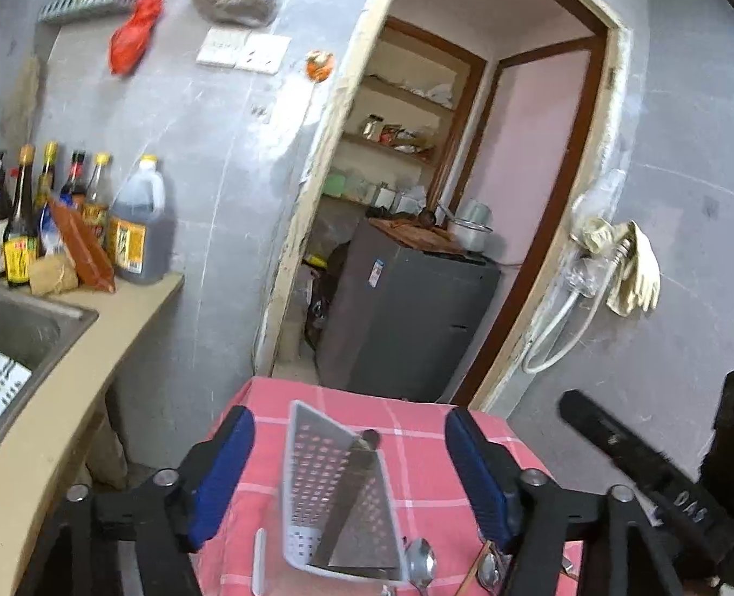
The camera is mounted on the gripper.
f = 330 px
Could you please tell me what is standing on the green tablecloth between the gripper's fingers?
The cloth is pink; a white perforated basket.
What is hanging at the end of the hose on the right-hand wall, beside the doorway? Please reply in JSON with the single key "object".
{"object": "rubber gloves"}
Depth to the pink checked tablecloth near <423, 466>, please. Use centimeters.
Estimated at 38.7 cm.
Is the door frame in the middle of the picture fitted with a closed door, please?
No, the doorway is open.
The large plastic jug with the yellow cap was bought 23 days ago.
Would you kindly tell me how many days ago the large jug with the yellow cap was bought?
The large jug with the yellow cap was bought 23 days ago.
